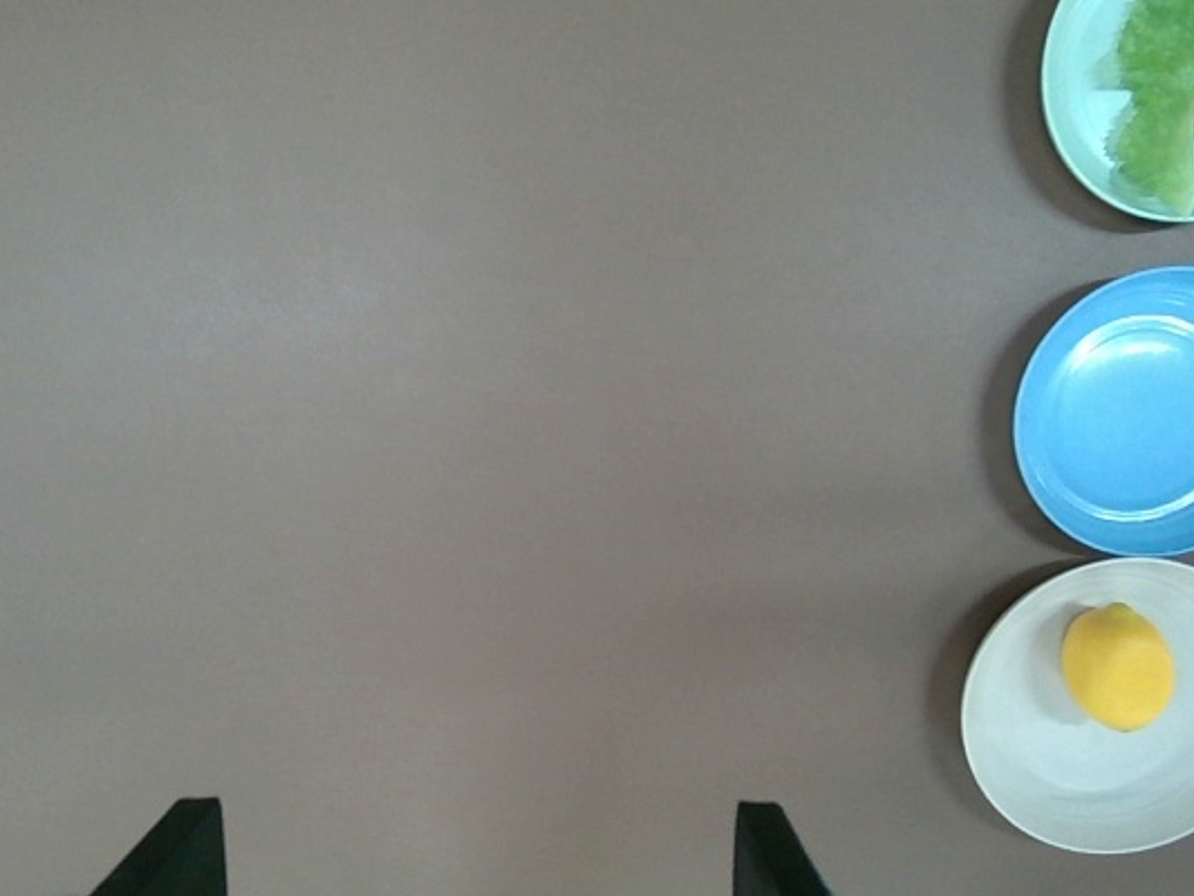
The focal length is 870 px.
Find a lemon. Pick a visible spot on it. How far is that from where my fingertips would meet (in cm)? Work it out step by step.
Where the fingertips would meet: pixel (478, 850), depth ≈ 16.4 cm
Lemon: pixel (1116, 657), depth ≈ 57.6 cm
Ahead = object depth − fingertip depth = 57.6 − 16.4 = 41.2 cm
Right of the fingertips ≈ 40.1 cm
Down from the fingertips ≈ 2.8 cm
Straight-line distance = √(ahead² + right² + down²) = √(41.2² + 40.1² + 2.8²) = 57.6 cm
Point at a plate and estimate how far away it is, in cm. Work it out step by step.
Location: (1087, 787)
Edge pixels: (1102, 561), (1102, 852)
Size in pixels = 852 − 561 = 291 px
True size ≈ 22.1 cm
Distance from the camera = focal length × true size / size in pixels = 870 × 22.1 / 291 = 66.1 cm
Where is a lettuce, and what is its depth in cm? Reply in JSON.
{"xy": [1181, 41], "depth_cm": 55.6}
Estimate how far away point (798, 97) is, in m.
0.585
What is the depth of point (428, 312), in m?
0.616
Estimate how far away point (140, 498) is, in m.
0.645
